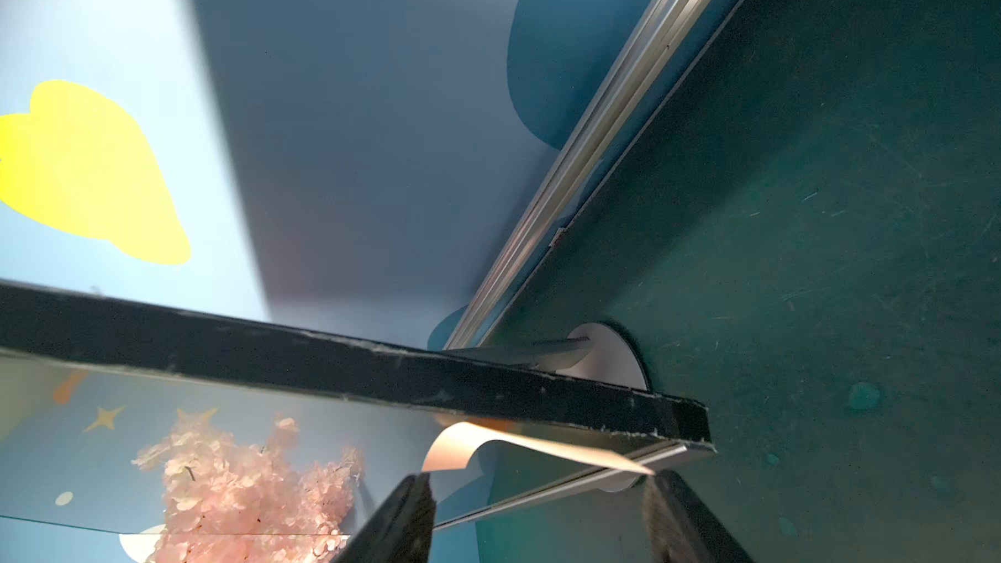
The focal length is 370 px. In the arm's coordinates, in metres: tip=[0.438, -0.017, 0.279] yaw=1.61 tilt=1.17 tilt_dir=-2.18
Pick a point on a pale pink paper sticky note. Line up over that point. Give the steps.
Pale pink paper sticky note: at (465, 436)
Spot straight below the gripper: (940, 411)
Offset right in the picture ≈ -0.035 m
Offset up in the picture ≈ 0.008 m, ignoring height (the point only appears below the landing spot because of the viewpoint)
Picture right, in the arm's axes = (cos(yaw), sin(yaw)) = (cos(1.61), sin(1.61)) = (-0.039, 0.999)
Picture up, in the arm's axes = (-sin(yaw), cos(yaw)) = (-0.999, -0.039)
Move = offset right × picture right + offset up × picture up = -0.035 × (-0.039, 0.999) + 0.008 × (-0.999, -0.039) = (-0.007, -0.035) m
Target = tip + move = (0.438, -0.017) + (-0.007, -0.035) = (0.431, -0.052) m
Distance to move = √((-0.007)² + (-0.035)²) = 0.036 m
Lined up before moving (within 0.02 m)? 0.036 ≥ 0.02, so no
